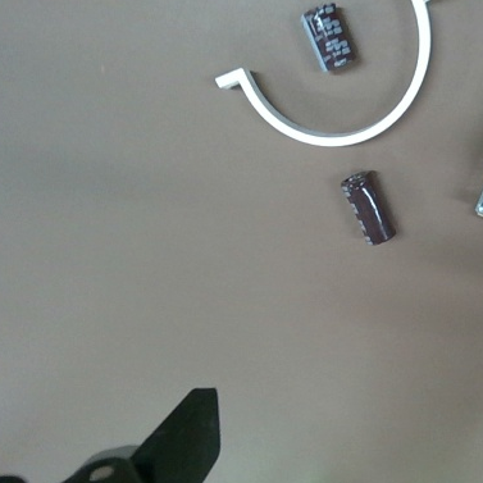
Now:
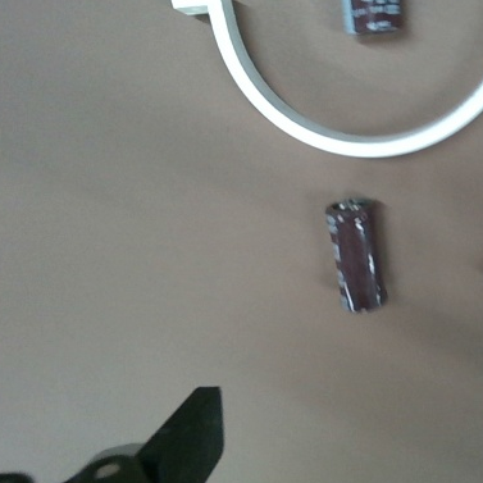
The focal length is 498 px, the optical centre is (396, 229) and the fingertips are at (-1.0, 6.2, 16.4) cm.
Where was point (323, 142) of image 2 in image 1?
[328, 141]
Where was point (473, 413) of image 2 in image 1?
[474, 297]
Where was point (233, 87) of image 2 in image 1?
[264, 124]
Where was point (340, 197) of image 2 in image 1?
[348, 175]
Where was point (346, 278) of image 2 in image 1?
[364, 223]
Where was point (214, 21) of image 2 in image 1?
[244, 87]
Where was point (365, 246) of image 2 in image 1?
[370, 198]
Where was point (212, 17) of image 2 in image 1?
[242, 85]
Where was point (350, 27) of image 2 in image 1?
[324, 68]
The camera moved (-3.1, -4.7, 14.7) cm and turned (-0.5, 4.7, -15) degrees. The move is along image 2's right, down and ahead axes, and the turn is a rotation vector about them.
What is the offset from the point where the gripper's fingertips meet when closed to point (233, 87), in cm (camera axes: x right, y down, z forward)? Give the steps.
Same point in image 1: (264, 124)
Lens distortion: small
Corrected for the turn = (264, 124) rotated by (0.5, -4.7, 15) degrees = (253, 80)
Disparity in x = 253 − 233 = 20 px
Pixels from centre = 253 − 396 = -143 px
Depth = (focal length × move right − pixels from centre × move ahead) ÷ disparity = (498 × (-3.1) − (-143) × 14.7) ÷ 20 = (-1543.8 − (-2102.1)) ÷ 20 = 558.3 ÷ 20 = 27.9 cm
Right of the camera = (x − centre x) × depth ÷ focal length = (233 − 396) × 27.9 ÷ 498 = -9.1 cm
Down from the camera = (y − centre y) × depth ÷ focal length = (87 − 229) × 27.9 ÷ 498 = -8.0 cm
From the fingertips = (right, down, depth) − fingertips = (-9.1, -8.0, 27.9) − (-1.0, 6.2, 16.4) = (-8.1, -14.2, 11.5) cm
If I closed now, would that point be between the fingertips? no
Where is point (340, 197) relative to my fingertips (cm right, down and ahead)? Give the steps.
Same point in image 1: (348, 175)
Lens distortion: small
Corrected for the turn = (348, 175) rotated by (0.5, -4.7, 15) degrees = (323, 154)
Disparity in y = 154 − 197 = -43 px
Pixels from centre = 154 − 229 = -75 px
Depth = (focal length × move down − pixels from centre × move ahead) ÷ disparity = (498 × (-4.7) − (-75) × 14.7) ÷ (-43) = (-2340.6 − (-1102.5)) ÷ (-43) = -1238.1 ÷ (-43) = 28.8 cm
Right of the camera = (x − centre x) × depth ÷ focal length = (340 − 396) × 28.8 ÷ 498 = -3.2 cm
Down from the camera = (y − centre y) × depth ÷ focal length = (197 − 229) × 28.8 ÷ 498 = -1.9 cm
From the fingertips = (right, down, depth) − fingertips = (-3.2, -1.9, 28.8) − (-1.0, 6.2, 16.4) = (-2.2, -8.1, 12.4) cm
If I closed now, would that point be between the fingertips? no
